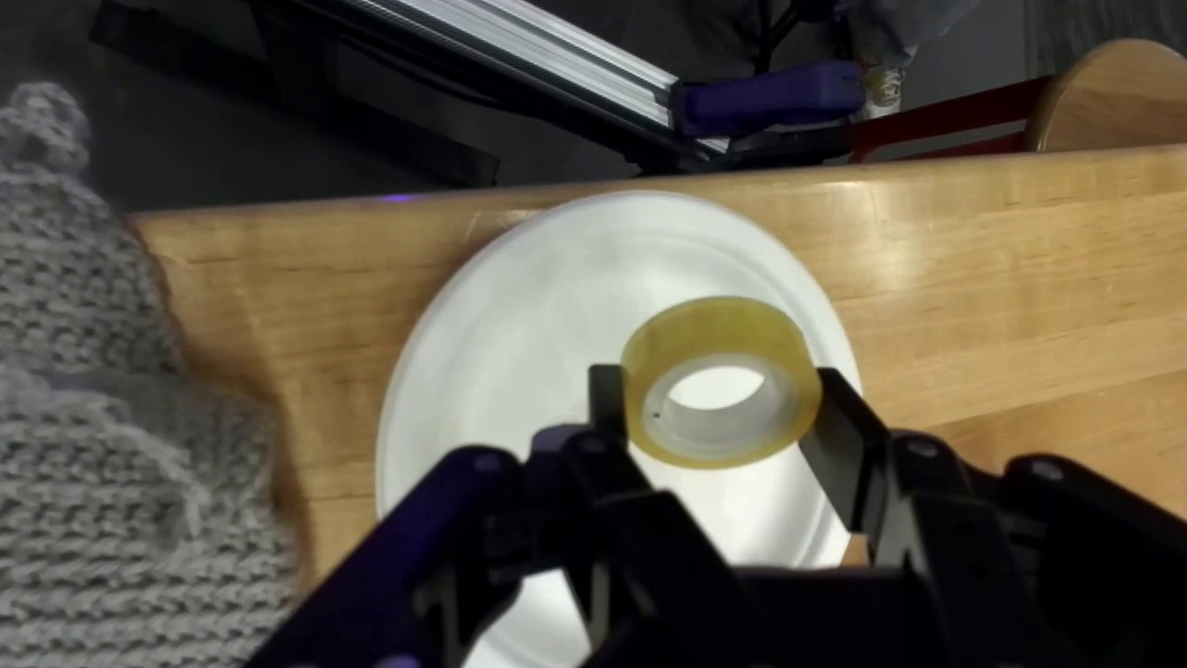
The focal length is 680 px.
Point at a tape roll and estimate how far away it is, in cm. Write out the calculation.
Pixel: (719, 326)
Opposite edges: (624, 391), (817, 374)
Size in pixels = sqrt((817 - 624)^2 + (391 - 374)^2) = 194 px
Actual size ≈ 4.4 cm
Distance from the camera = focal length * actual size / size in pixels = 680 * 4.4 / 194 = 15.4 cm
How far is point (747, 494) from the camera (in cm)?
22.1
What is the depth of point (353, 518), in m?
0.19
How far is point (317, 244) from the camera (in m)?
0.19
